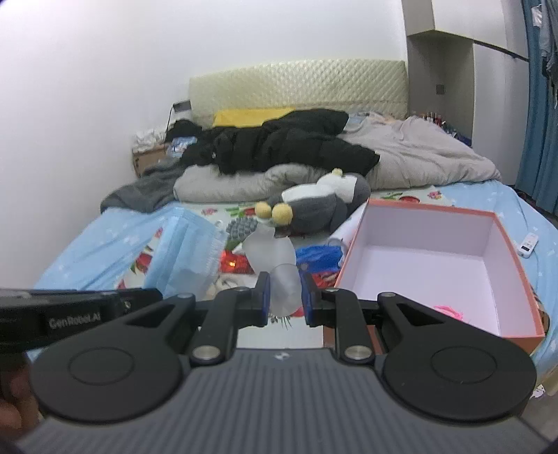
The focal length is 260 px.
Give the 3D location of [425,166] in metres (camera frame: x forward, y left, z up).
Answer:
(0.832, -0.518, 0.187)

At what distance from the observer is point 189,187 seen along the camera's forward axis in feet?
2.996

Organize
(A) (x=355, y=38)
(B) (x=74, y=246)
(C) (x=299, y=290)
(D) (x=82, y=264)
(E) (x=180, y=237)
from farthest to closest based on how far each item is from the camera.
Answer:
(A) (x=355, y=38)
(B) (x=74, y=246)
(D) (x=82, y=264)
(E) (x=180, y=237)
(C) (x=299, y=290)

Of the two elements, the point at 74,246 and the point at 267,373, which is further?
the point at 74,246

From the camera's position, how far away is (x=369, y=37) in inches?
66.17

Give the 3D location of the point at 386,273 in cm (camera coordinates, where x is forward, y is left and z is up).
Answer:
(49.2, -21.0, -11.6)

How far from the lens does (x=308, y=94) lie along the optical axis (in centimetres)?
189.1

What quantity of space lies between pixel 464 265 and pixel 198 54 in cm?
231.4

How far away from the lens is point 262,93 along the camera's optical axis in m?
1.902

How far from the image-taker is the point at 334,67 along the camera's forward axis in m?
1.777

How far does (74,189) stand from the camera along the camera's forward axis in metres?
1.226

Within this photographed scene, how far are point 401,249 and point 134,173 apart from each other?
198.4 cm

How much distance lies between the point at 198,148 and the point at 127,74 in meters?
1.236

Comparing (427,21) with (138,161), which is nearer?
(427,21)

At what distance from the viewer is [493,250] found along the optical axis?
40.8 centimetres

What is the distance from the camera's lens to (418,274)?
473mm

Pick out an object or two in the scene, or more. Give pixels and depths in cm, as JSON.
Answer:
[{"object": "blue packet", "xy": [319, 253], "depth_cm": 50.6}, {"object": "orange box", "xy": [465, 235], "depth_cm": 47.1}]

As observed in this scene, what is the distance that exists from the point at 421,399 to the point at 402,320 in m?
0.036
